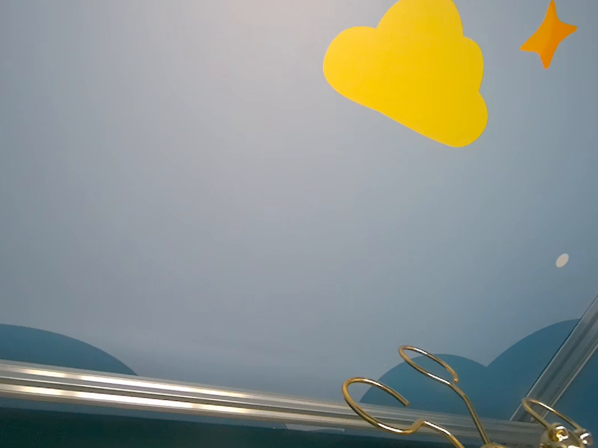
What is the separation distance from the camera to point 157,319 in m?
0.48

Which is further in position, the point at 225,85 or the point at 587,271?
the point at 587,271

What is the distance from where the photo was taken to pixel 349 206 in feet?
1.77

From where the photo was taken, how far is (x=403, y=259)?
60.9 cm

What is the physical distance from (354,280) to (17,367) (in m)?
0.47

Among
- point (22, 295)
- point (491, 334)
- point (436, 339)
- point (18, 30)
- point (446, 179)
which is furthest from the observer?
point (491, 334)

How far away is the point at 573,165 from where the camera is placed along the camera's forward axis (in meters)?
0.67

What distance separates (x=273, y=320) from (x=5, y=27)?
44.5cm

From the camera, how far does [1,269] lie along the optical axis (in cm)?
39.1

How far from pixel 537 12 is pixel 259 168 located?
379 millimetres

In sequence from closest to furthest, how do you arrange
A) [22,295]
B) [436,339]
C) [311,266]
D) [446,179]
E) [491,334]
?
1. [22,295]
2. [311,266]
3. [446,179]
4. [436,339]
5. [491,334]

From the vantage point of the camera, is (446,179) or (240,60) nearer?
(240,60)

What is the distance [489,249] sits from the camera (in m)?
0.67

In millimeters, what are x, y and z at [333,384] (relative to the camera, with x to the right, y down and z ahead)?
(57, 264, 650)

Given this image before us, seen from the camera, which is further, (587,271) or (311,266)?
(587,271)

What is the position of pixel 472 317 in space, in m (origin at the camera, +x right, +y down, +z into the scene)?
(0.299, 0.160, 0.714)

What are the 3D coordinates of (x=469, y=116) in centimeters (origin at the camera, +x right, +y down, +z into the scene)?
(21.6, -12.6, 56.2)

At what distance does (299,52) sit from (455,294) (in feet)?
1.49

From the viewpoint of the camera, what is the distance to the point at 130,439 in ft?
1.48

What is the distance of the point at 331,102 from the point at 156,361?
1.307ft

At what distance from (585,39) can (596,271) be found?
0.40 meters

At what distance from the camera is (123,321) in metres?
0.47

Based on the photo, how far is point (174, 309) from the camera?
1.605 ft
